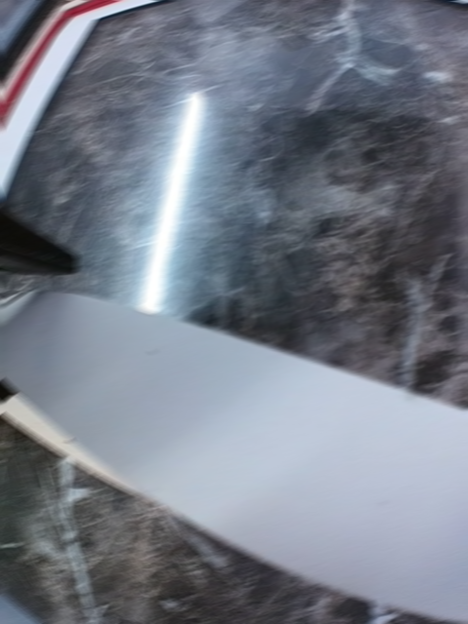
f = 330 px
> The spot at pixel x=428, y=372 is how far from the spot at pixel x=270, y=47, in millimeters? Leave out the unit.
184
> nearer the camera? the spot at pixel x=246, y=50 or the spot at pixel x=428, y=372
spot at pixel x=428, y=372
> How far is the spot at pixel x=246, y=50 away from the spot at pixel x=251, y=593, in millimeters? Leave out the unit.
280
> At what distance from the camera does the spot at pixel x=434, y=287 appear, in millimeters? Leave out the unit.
113
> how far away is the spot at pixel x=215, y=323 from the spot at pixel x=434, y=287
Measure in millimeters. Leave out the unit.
88
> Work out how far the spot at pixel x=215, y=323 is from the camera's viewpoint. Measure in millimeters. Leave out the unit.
135
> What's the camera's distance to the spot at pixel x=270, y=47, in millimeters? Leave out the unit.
150
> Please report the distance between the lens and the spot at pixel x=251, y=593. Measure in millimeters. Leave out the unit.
112
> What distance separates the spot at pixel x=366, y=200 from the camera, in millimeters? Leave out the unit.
125
